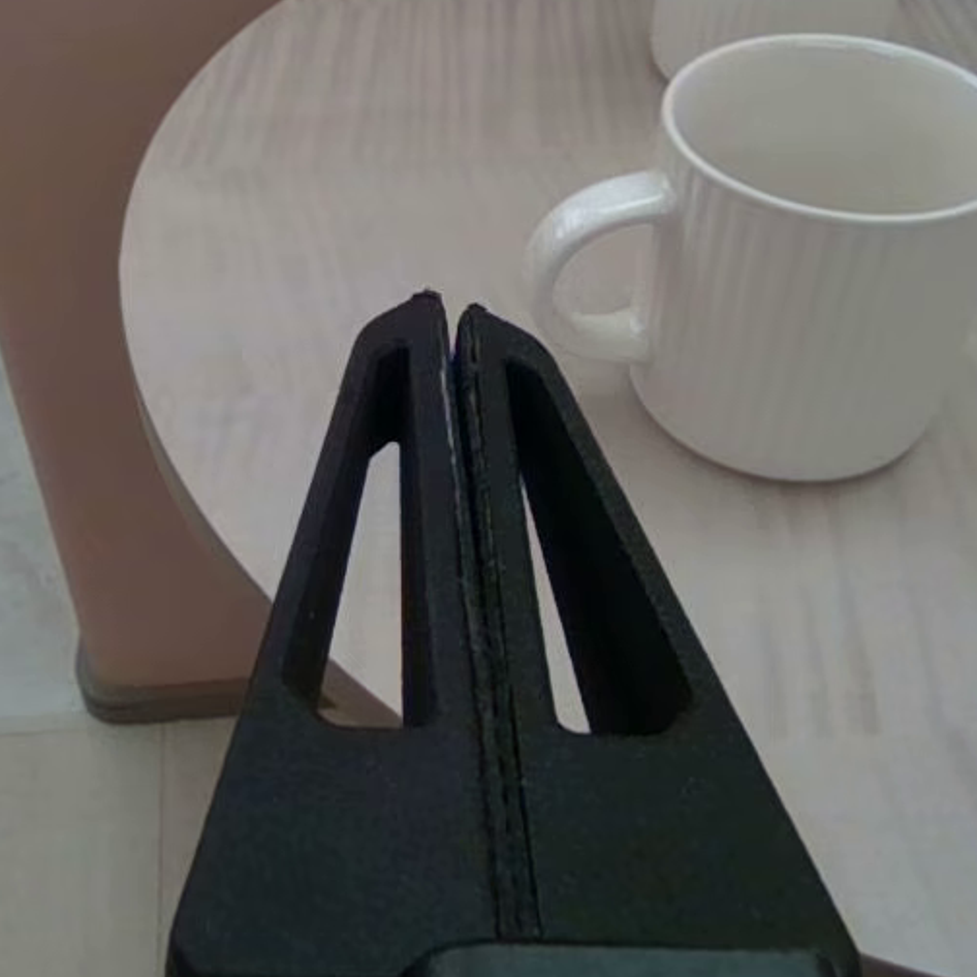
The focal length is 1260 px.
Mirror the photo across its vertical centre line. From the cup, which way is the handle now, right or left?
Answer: right
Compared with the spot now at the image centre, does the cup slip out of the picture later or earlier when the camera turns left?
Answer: earlier
